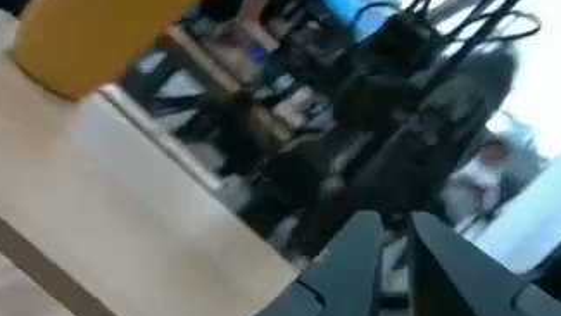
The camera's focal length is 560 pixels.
> Tell me if pixel (176, 59) is farther away than pixel (226, 242).
(1) No
(2) Yes
2
> Tell me if pixel (226, 90) is farther away than pixel (118, 299).
(1) No
(2) Yes
2
> Tell me if pixel (268, 130) is farther away than pixel (252, 259).
(1) No
(2) Yes
2
> From this vantage point, how far off is pixel (261, 280)?
(1) 0.211 m
(2) 0.390 m
2
